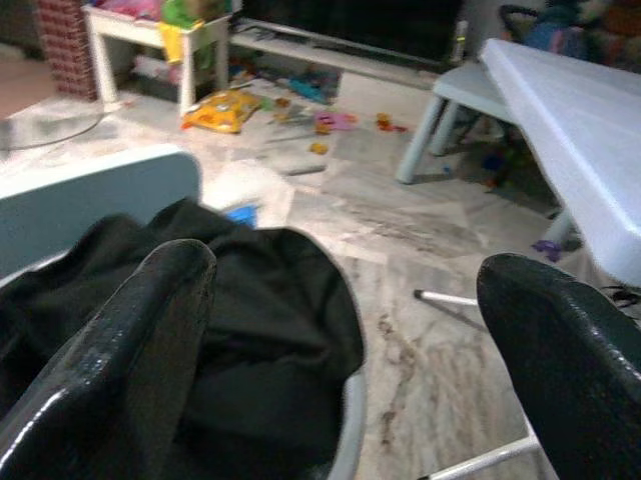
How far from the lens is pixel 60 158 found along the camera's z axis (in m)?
1.368

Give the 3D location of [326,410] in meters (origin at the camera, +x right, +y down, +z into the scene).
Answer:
(0.004, 0.118, 0.282)

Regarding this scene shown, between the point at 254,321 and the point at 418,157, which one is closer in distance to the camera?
the point at 254,321

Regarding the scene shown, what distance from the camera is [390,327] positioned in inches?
43.11

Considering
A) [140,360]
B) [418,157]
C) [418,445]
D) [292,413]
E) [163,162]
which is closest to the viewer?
[140,360]

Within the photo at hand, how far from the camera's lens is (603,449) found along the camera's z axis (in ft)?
0.203

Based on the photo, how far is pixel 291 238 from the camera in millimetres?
376

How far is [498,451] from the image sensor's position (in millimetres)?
792

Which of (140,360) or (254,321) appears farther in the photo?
(254,321)

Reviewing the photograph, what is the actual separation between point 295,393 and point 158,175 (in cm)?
28.9

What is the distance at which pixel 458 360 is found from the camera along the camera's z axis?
1.054 meters

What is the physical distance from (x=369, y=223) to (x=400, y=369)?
577mm

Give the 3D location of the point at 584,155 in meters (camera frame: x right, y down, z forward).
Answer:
(0.280, -0.091, 0.424)

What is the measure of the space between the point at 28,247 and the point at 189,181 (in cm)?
17.6

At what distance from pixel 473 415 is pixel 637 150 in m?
0.700

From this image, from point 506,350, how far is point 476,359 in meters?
1.083

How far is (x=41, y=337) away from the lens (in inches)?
10.85

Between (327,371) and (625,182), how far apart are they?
337 mm

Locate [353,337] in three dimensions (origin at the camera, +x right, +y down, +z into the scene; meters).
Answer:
(0.028, 0.082, 0.345)

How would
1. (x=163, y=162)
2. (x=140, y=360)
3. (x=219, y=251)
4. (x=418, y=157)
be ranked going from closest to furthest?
(x=140, y=360) < (x=219, y=251) < (x=163, y=162) < (x=418, y=157)

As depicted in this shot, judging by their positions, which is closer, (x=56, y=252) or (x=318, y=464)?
(x=318, y=464)

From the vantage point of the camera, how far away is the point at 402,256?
1328 mm

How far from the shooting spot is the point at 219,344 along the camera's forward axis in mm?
261
